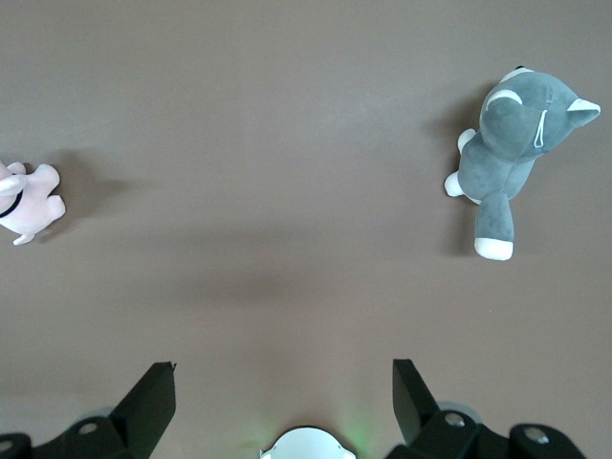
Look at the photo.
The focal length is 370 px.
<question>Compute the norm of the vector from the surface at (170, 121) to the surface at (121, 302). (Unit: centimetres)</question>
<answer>34.3 centimetres</answer>
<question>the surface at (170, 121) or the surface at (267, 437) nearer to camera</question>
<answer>The surface at (170, 121)</answer>
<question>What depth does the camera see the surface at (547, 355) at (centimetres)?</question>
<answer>68.1 centimetres</answer>
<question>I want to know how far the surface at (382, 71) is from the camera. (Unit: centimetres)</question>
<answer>59.7 centimetres</answer>
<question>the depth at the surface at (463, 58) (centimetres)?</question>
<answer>59.0 centimetres</answer>
